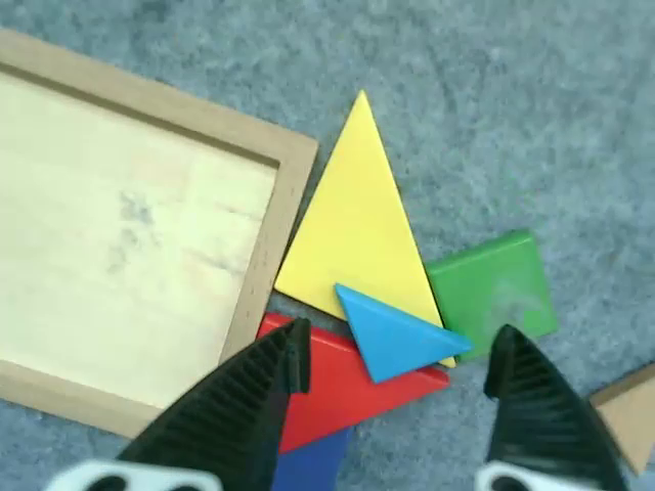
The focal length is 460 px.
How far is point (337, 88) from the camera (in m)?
0.146
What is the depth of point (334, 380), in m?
0.158
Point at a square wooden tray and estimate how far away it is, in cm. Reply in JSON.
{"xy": [150, 198], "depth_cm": 15.3}
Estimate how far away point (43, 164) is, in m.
0.151
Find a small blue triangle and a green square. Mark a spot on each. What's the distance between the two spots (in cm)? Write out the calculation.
Small blue triangle: at (399, 343), depth ≈ 14.6 cm
Green square: at (489, 286), depth ≈ 15.1 cm
Gap in the image plane ≈ 3.5 cm
Depth gap = 15.1 - 14.6 = 0.5 cm
Straight-line distance = √(gap in the image plane² + depth gap²) = √(3.5² + 0.5²) = 3.5 cm
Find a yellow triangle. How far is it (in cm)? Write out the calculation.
Position in the image: (353, 240)
Edge pixels: (291, 244), (402, 208)
Size in pixels = √((402 - 291)² + (244 - 208)²) = 117 px
Real size ≈ 3.7 cm
Distance = focal length · real size / size in pixels = 460 · 3.7 / 117 = 14.5 cm
